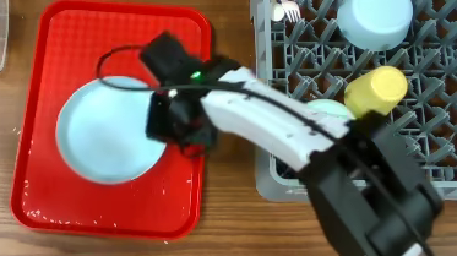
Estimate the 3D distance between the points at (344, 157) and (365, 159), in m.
0.032
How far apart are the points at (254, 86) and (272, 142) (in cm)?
7.5
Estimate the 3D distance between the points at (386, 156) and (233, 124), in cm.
17.8
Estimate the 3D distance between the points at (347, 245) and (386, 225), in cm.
3.8
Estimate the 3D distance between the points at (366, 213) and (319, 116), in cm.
9.9
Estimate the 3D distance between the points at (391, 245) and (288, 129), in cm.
13.6
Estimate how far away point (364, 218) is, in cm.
47.7
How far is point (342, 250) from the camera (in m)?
0.517
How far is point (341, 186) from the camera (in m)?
0.471
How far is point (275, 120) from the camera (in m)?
0.546
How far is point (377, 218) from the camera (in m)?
0.489
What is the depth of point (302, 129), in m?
0.520
